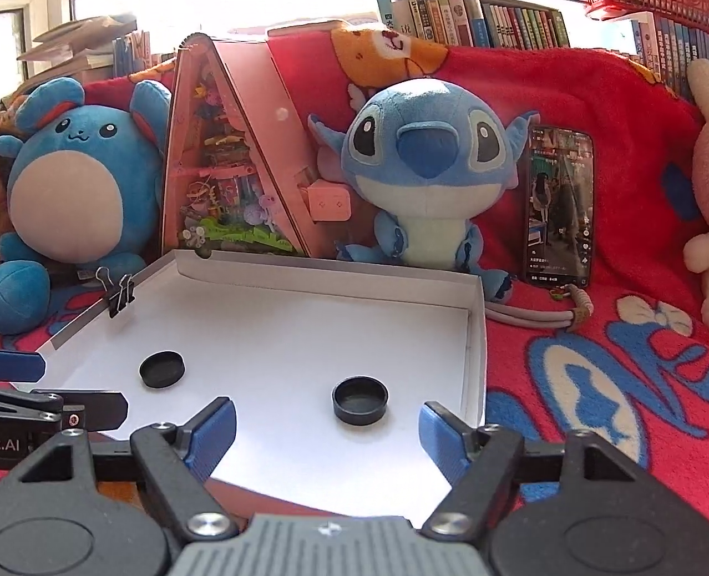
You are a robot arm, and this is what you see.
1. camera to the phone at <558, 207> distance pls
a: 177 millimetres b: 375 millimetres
b
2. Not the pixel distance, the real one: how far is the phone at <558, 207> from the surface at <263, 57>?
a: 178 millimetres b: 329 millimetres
b
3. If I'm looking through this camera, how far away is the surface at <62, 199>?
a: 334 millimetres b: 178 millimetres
a
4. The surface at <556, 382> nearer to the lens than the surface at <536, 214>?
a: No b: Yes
b
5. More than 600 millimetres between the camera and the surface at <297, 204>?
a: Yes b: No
b
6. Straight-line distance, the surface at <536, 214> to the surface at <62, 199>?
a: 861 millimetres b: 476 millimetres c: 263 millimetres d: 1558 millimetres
b
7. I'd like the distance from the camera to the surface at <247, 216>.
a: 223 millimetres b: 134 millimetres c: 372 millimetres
c
